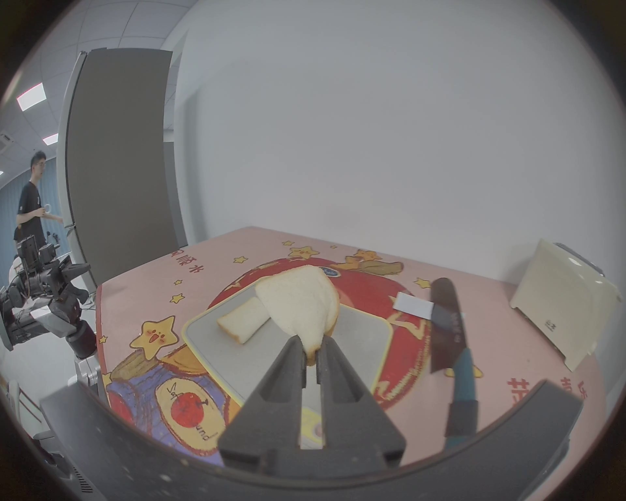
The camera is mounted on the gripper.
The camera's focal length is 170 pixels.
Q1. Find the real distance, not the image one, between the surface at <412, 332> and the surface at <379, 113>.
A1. 48.6 centimetres

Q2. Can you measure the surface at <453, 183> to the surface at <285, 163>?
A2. 49.7 centimetres

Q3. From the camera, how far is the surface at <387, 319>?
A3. 22.2 centimetres

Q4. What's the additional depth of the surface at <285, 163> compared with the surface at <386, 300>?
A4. 27.0 centimetres

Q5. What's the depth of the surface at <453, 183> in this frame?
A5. 31.8 centimetres

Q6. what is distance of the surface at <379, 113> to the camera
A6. 33.9 centimetres

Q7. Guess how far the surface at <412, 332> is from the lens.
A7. 19.6 centimetres

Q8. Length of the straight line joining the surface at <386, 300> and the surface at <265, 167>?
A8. 58.3 centimetres

